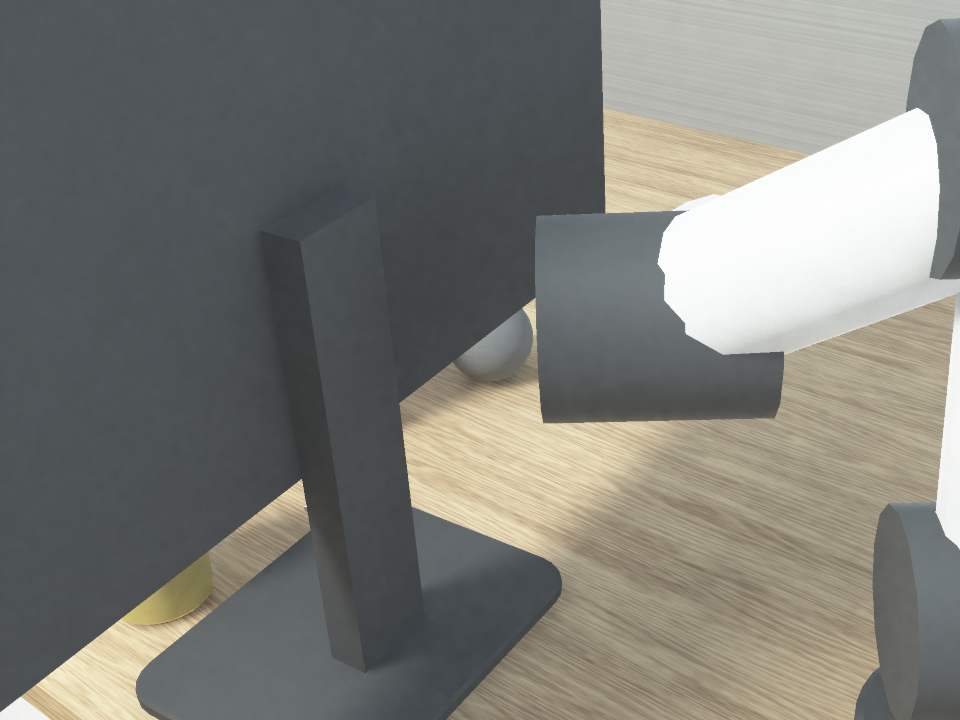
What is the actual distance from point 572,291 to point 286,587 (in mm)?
322

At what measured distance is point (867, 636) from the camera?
784mm

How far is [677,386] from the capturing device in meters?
0.63

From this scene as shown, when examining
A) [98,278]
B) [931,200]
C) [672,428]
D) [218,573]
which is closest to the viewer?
[931,200]

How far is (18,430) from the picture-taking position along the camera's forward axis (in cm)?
56.0

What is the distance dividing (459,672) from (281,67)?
1.138 ft

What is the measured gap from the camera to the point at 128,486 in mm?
619

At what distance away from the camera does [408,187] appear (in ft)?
2.41

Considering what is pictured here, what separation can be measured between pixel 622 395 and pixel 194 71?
0.24 m

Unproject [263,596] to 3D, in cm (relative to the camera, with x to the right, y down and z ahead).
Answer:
(-13.1, 14.4, 83.5)

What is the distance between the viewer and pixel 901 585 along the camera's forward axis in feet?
2.04

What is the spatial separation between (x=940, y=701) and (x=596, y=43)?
1.476 ft

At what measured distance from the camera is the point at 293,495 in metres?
0.94

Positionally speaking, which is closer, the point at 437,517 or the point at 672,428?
the point at 437,517

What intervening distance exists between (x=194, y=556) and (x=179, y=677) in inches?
5.64

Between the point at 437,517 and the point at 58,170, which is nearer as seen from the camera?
the point at 58,170

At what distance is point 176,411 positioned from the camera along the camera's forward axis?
2.075 feet

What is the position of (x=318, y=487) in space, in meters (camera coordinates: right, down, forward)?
(-0.084, 0.066, 0.715)

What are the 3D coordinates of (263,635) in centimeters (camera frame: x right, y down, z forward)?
(-12.7, 16.1, 80.5)

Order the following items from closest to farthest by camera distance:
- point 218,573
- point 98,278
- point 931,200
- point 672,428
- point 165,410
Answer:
point 931,200, point 98,278, point 165,410, point 218,573, point 672,428

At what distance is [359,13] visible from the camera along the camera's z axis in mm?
667

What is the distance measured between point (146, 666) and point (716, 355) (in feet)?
1.27

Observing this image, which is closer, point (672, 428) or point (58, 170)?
point (58, 170)
